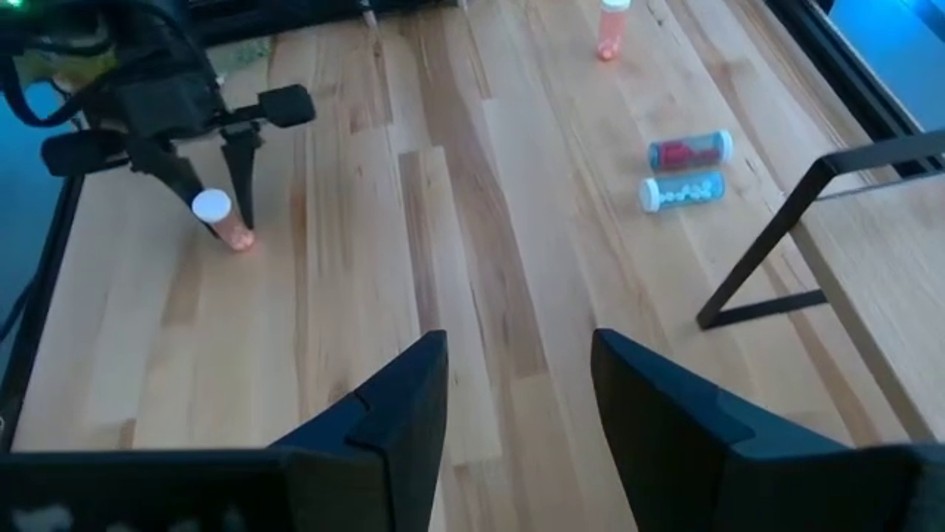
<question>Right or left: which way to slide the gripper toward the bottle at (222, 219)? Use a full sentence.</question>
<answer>Relative to the gripper, the bottle at (222, 219) is on the left.</answer>
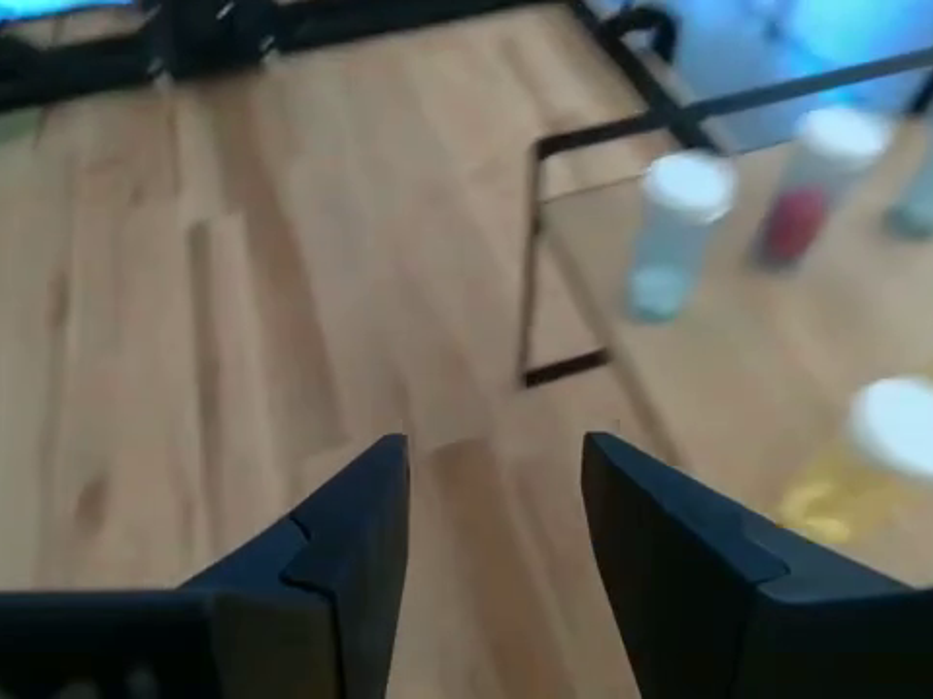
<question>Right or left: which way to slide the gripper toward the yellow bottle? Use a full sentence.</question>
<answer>Relative to the gripper, the yellow bottle is on the right.</answer>
